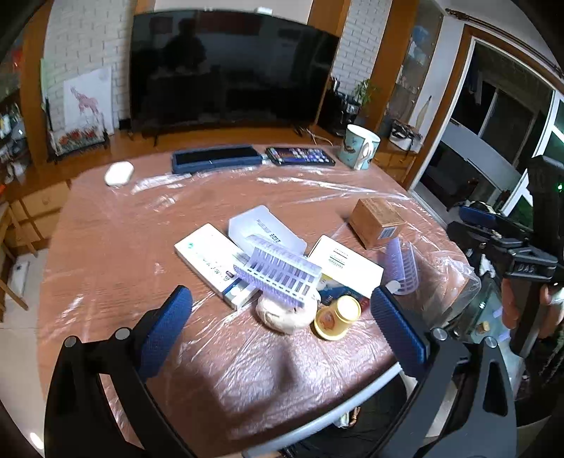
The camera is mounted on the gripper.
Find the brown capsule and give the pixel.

I can't find the brown capsule in this picture.

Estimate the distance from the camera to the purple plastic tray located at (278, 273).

6.8 inches

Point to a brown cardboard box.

(378, 222)

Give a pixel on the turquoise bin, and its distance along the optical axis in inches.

The camera can't see the turquoise bin from here.

